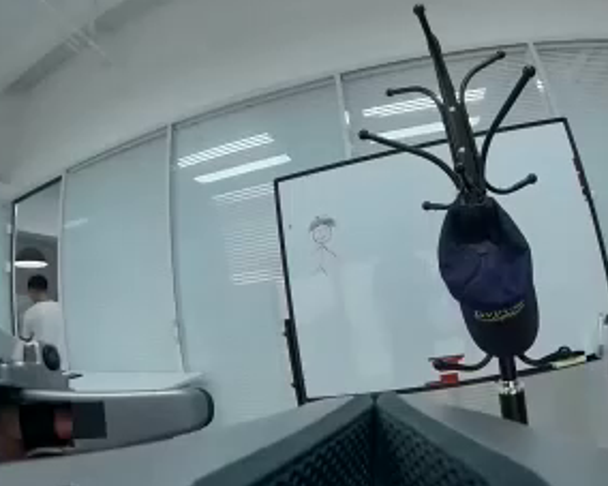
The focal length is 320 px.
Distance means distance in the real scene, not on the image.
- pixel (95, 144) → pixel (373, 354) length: 236.5 centimeters
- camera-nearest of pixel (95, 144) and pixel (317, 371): Pixel (317, 371)
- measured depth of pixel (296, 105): 172.3 centimeters
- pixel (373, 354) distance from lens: 109.2 centimeters
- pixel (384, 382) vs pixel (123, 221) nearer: Pixel (384, 382)
